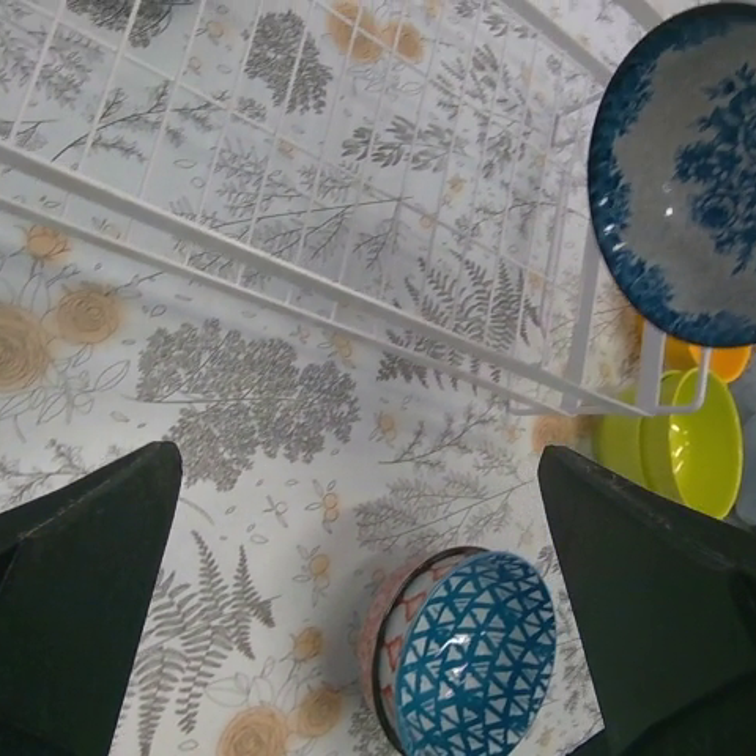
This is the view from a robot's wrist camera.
Of the two objects the blue patterned bowl located at (473, 676) and the lime-yellow bowl located at (693, 452), which is at the smaller distance from the gripper's fingertips?
A: the blue patterned bowl
B: the lime-yellow bowl
A
which is further from the gripper's fingertips, the white dish rack located at (482, 347) or the blue-and-white patterned bowl located at (731, 161)? choose one.
A: the blue-and-white patterned bowl
B: the white dish rack
A
